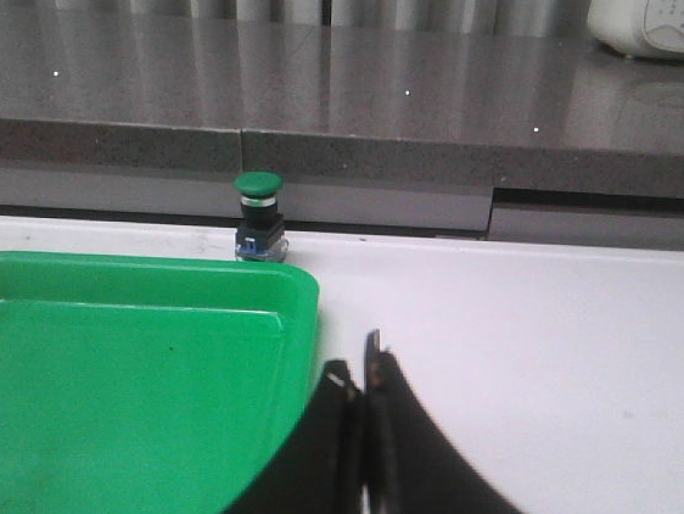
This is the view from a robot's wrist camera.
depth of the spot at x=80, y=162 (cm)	53
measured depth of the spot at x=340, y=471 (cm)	8
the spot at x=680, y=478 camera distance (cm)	32
